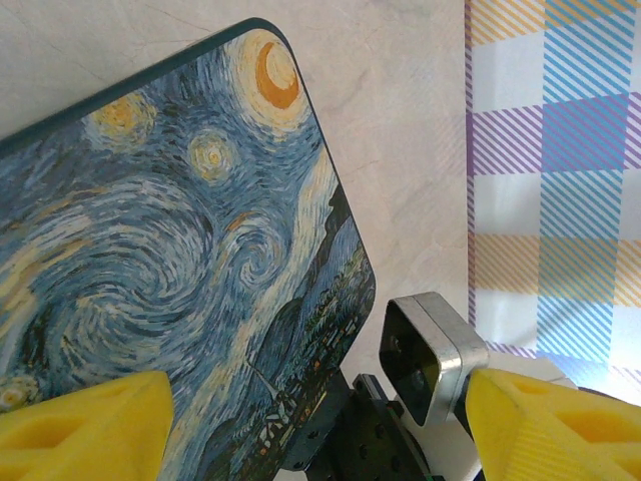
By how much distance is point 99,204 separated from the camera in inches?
3.32

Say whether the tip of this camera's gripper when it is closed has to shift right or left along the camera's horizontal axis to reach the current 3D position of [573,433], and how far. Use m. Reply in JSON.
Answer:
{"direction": "right", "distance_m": 0.041}

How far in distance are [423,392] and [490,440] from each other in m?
0.07

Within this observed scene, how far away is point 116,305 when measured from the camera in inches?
3.50

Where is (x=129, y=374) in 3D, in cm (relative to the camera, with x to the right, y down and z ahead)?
(-4.4, 3.1, 9.2)

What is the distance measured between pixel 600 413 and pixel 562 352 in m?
0.59

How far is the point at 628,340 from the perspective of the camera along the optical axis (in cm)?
50.9

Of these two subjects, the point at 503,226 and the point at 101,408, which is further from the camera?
the point at 503,226

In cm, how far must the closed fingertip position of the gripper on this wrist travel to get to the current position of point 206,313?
3.8

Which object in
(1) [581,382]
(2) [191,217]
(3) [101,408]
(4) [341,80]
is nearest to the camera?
(3) [101,408]

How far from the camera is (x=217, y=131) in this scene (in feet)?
0.35

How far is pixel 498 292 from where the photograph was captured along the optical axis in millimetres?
595

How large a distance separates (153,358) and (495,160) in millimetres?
561

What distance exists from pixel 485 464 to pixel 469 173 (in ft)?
1.81

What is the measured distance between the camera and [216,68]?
0.10 metres

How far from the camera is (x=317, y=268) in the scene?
148mm

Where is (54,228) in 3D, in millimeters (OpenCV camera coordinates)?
(-52, -3, 78)

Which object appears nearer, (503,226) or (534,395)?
(534,395)

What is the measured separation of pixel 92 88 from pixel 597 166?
0.55 meters

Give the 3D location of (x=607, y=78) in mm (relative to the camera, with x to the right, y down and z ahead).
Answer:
(344, -192, 457)

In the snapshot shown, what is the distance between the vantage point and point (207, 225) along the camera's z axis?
0.352ft

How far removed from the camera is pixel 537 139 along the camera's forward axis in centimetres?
51.6

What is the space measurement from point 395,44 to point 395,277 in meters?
0.20

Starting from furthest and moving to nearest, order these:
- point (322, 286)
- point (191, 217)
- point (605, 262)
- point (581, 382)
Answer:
point (581, 382) > point (605, 262) > point (322, 286) > point (191, 217)

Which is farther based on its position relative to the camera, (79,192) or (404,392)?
(404,392)

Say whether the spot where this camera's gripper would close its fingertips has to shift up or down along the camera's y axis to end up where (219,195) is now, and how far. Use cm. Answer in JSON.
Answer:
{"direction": "up", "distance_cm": 4.8}

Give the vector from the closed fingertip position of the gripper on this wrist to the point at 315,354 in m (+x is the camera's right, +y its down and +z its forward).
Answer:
(0.000, 0.008, 0.058)
